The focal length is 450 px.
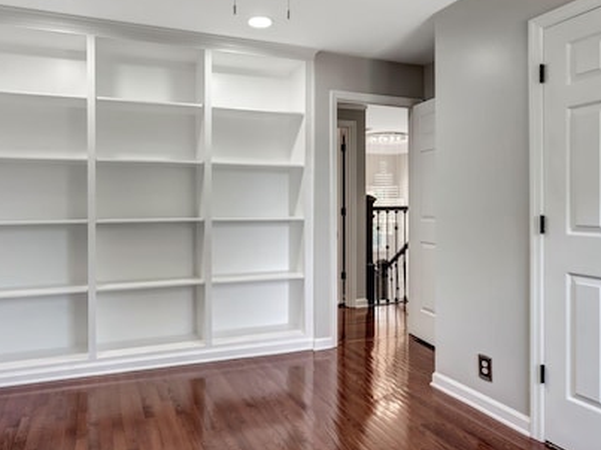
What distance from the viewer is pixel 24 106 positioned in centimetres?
291

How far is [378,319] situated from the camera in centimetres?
486

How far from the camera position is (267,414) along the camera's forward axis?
2.60 m

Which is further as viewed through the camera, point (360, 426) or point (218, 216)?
point (218, 216)

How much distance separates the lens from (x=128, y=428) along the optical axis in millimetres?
2369

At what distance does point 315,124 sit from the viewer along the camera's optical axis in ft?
12.0

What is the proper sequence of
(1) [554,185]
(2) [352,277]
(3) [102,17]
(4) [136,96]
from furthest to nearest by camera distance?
(2) [352,277] > (4) [136,96] > (3) [102,17] > (1) [554,185]

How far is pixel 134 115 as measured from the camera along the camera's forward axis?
130 inches

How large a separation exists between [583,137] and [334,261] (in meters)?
2.04

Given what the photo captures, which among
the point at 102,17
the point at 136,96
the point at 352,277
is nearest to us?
the point at 102,17

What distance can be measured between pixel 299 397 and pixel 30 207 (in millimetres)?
2238

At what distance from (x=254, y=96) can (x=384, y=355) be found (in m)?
2.38

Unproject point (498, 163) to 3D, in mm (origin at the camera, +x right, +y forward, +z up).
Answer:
(1089, 2606, 352)

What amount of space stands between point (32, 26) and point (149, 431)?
258 centimetres

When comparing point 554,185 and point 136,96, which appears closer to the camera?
point 554,185

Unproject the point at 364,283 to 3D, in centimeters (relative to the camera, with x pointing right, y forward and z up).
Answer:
(72, 541, -68)

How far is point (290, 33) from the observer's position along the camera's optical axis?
3.22 m

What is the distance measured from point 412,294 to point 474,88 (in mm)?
2101

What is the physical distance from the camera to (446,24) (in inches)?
114

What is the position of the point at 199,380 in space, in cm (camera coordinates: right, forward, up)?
(-70, 305, -106)

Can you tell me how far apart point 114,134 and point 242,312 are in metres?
1.78

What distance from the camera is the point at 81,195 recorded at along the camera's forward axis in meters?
3.12

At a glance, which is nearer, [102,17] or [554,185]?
[554,185]
